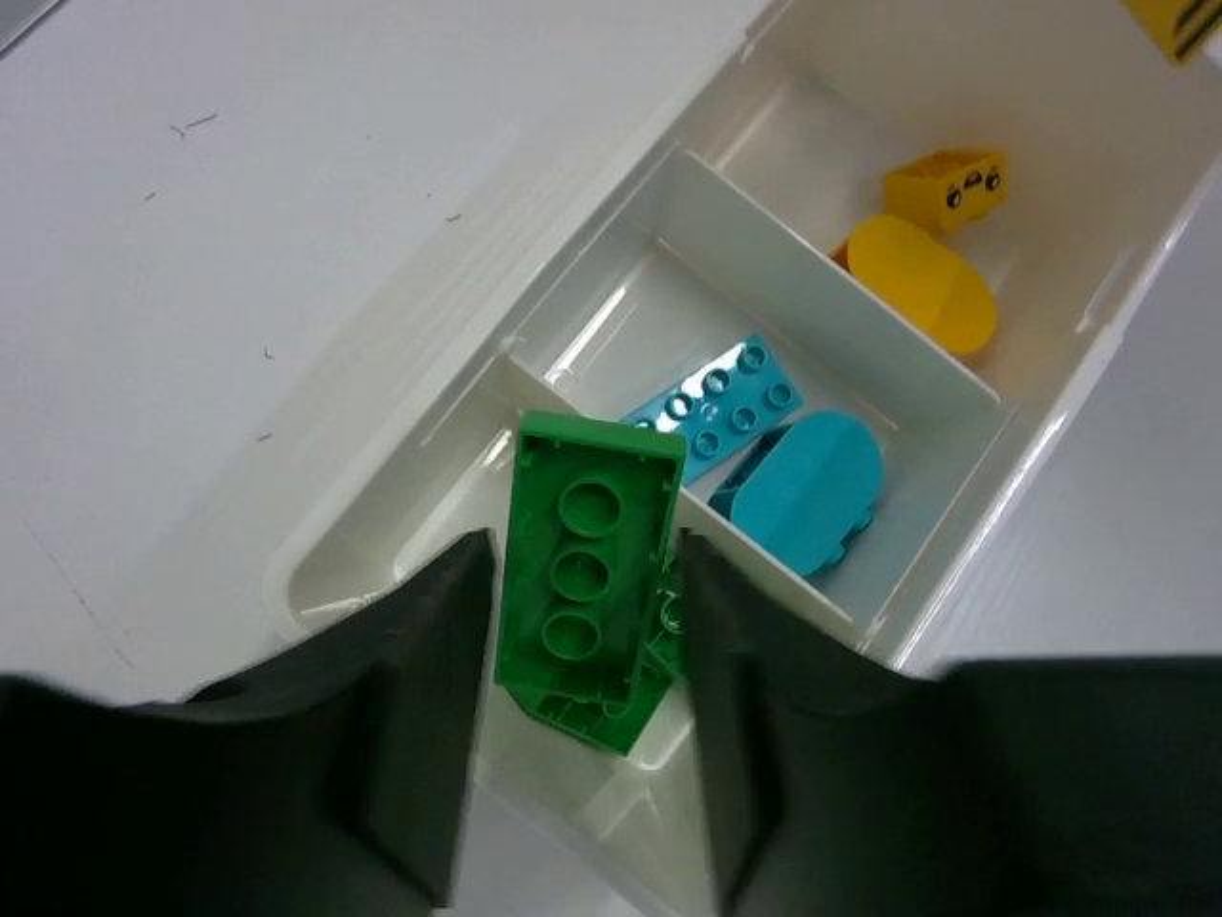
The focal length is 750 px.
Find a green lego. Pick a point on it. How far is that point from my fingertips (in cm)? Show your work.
Where the fingertips would meet: pixel (584, 552), depth ≈ 14.9 cm
Green lego: pixel (596, 482), depth ≈ 14.7 cm
Ahead = object depth − fingertip depth = 14.7 − 14.9 = -0.2 cm
Right of the fingertips ≈ 0.3 cm
Down from the fingertips ≈ -1.4 cm
Total distance = √(ahead² + right² + down²) = √((-0.2)² + 0.3² + (-1.4)²) = 1.4 cm
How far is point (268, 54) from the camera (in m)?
0.287
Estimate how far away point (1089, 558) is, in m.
0.301
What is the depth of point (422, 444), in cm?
20.0
